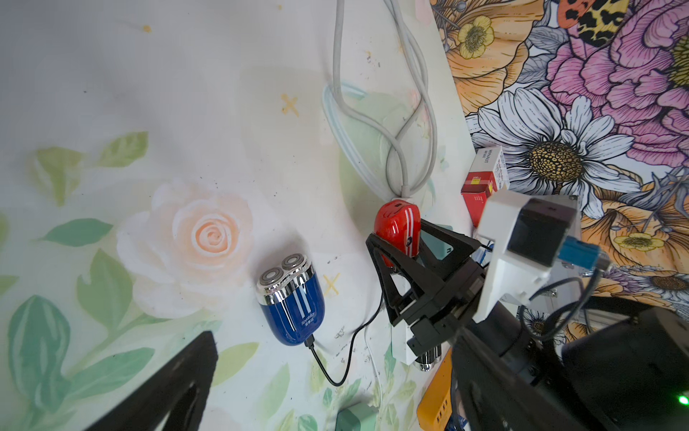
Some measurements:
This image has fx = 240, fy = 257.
The red shaver lies ahead of the gripper tips, along the gripper axis, by 15 cm.
Lining my fingers up with the red shaver takes a sideways move of 6 cm right.
